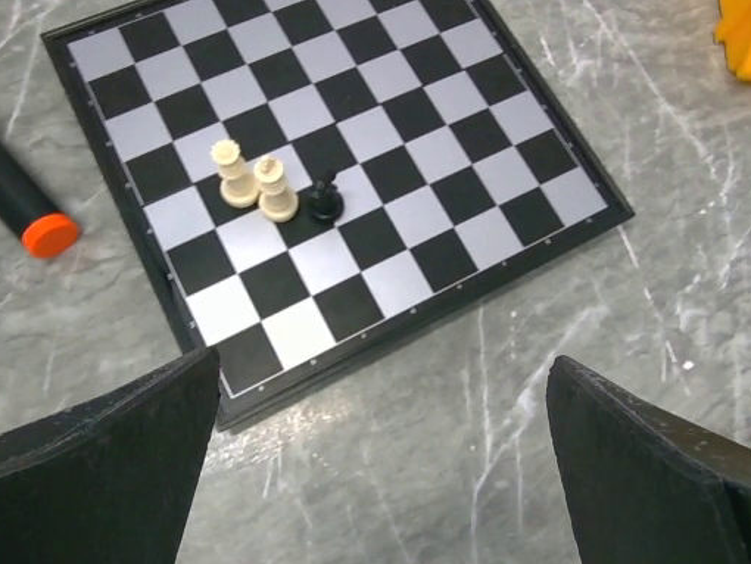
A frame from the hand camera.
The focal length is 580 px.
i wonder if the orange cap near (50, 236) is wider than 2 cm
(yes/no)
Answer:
yes
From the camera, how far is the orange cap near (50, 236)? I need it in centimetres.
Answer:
36.9 cm
